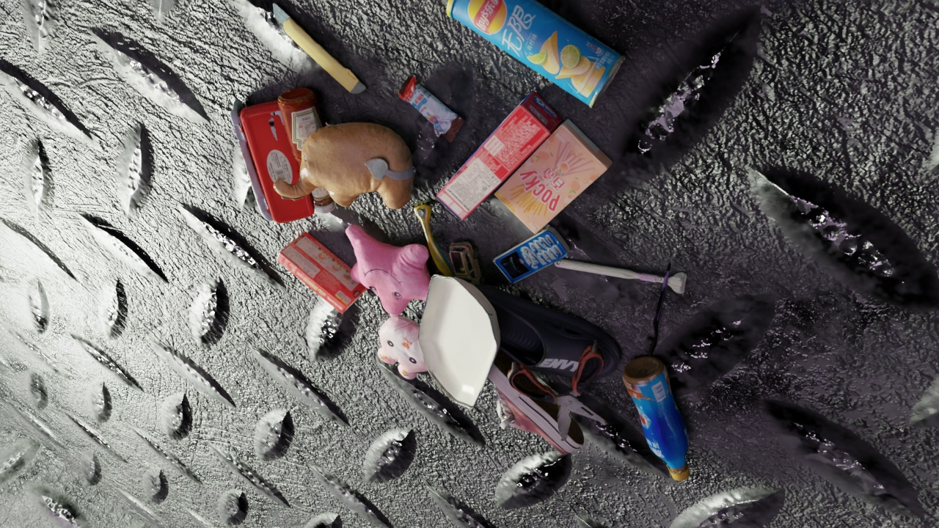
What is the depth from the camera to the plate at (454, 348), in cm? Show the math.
Edge pixels: (459, 279), (459, 403)
Actual size across the view: about 19.9 cm
Apparent size = 403 - 279 = 124 px
Focal length: about 670 px
Distance from the camera = focal length * actual size / apparent size = 670 * 19.9 / 124 = 107.5 cm
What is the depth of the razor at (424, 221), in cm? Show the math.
Edge pixels: (422, 201), (442, 275)
Actual size across the view: about 12.0 cm
Apparent size = sqrt((442 - 422)^2 + (275 - 201)^2) = 77 px
Distance from the camera = focal length * actual size / apparent size = 670 * 12.0 / 77 = 104.4 cm
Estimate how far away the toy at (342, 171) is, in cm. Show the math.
Edge pixels: (273, 182), (411, 190)
Actual size across the view: about 21.0 cm
Apparent size = sqrt((411 - 273)^2 + (190 - 182)^2) = 138 px
Distance from the camera = focal length * actual size / apparent size = 670 * 21.0 / 138 = 102.0 cm
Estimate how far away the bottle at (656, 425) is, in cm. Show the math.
Edge pixels: (637, 357), (685, 480)
Actual size across the view: about 20.4 cm
Apparent size = sqrt((685 - 637)^2 + (480 - 357)^2) = 132 px
Distance from the camera = focal length * actual size / apparent size = 670 * 20.4 / 132 = 103.5 cm
